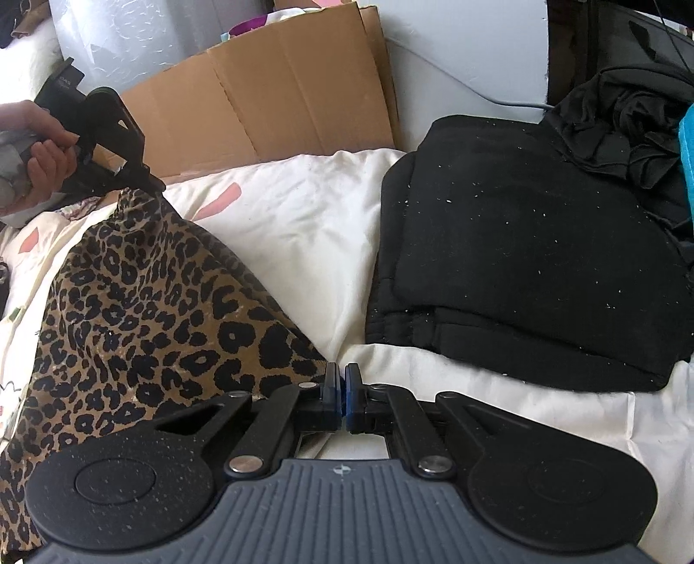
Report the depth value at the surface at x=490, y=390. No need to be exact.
18 cm
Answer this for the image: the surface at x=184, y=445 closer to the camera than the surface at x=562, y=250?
Yes
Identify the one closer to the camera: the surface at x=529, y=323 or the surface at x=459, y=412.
The surface at x=459, y=412
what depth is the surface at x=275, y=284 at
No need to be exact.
28 cm
